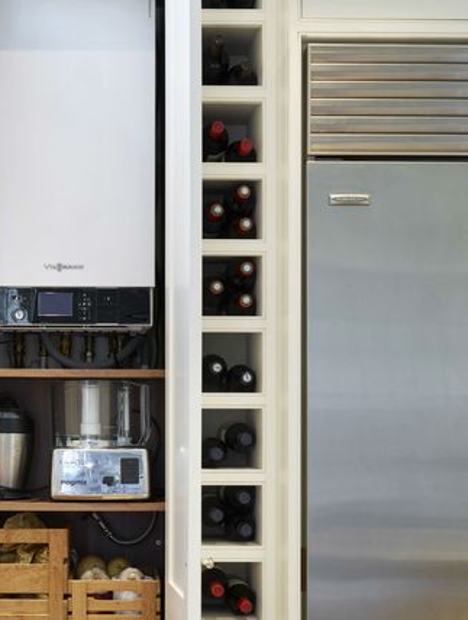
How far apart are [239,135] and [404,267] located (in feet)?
2.19

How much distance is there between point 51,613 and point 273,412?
73cm

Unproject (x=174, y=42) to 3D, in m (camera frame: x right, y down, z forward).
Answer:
(-0.13, -0.56, 2.63)

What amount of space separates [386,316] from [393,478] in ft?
1.17

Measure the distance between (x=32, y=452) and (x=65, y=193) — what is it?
684mm

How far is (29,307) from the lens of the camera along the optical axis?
9.42 ft

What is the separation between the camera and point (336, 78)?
2686 millimetres

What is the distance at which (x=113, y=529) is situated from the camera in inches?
123

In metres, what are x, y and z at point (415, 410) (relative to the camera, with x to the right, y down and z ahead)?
(0.40, 0.22, 2.64)

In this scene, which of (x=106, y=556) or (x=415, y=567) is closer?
(x=415, y=567)

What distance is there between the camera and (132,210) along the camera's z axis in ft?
9.53

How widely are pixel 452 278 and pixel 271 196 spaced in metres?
0.45

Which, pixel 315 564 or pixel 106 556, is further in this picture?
pixel 106 556

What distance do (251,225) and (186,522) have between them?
797 mm

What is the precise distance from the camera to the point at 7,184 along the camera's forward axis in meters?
2.89

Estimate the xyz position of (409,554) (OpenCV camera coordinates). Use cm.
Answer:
(39, 54, 260)

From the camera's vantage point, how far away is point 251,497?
9.30ft

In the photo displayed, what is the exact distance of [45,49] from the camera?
2.94 m

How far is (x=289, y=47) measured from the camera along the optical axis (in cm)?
269

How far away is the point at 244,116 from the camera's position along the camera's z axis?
3022 millimetres

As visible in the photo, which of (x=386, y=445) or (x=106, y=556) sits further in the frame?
(x=106, y=556)
